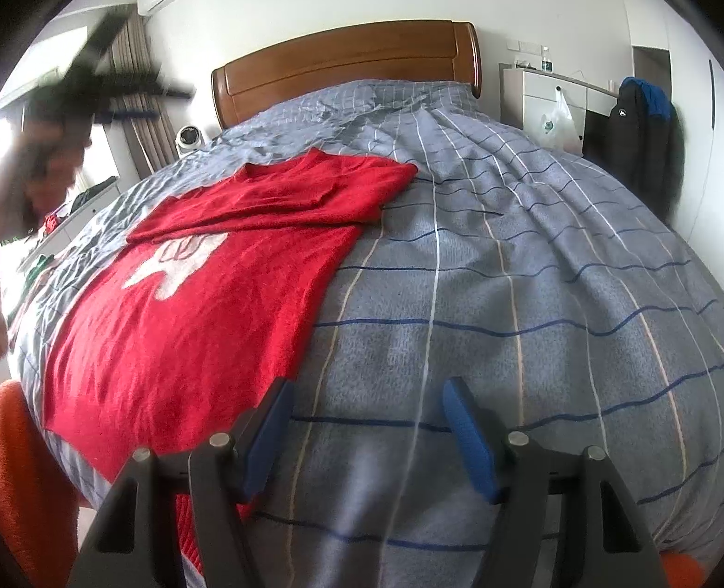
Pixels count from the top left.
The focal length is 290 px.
Find the depth of the surface at (372, 226). Reply in plain English.
=> Relative to the camera, the surface at (372, 226) sits at a depth of 234 mm.
what is distance of the bed at (525, 314) to the camera
Reply in plain English.
=> Along the camera's viewing axis, the bed at (525, 314) is 139 mm out.
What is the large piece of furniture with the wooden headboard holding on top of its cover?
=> A red sweater is lying on the bed.
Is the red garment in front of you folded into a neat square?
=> No, it is spread out rather than folded into a square.
Let me check the distance from the red sweater at (195, 287) to the surface at (225, 114). Reply in plain English.
=> The direct distance between the red sweater at (195, 287) and the surface at (225, 114) works out to 2126 mm.
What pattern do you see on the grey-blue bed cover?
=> Crossing lines forming a grid
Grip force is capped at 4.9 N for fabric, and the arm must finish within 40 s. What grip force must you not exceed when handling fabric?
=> The grip force must not exceed 4.9 N.
Which one's nearer, the red sweater at (195, 287) or the surface at (186, 415)? Reply in plain English.
=> Of the red sweater at (195, 287) and the surface at (186, 415), the lower depth value goes to the surface at (186, 415).
